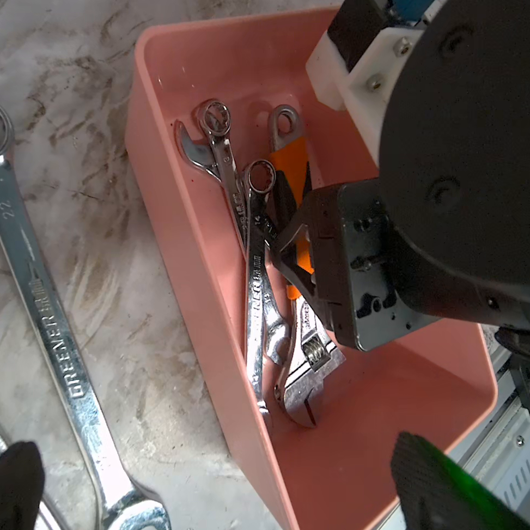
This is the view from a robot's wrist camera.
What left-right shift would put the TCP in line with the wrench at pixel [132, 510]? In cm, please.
left by 4.8 centimetres
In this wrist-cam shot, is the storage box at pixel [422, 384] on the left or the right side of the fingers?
right
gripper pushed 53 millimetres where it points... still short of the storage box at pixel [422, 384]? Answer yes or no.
yes
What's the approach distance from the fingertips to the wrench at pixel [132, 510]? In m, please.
~0.058 metres
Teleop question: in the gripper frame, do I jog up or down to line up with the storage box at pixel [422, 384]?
down
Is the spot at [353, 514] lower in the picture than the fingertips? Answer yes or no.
yes
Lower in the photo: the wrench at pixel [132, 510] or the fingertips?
the wrench at pixel [132, 510]
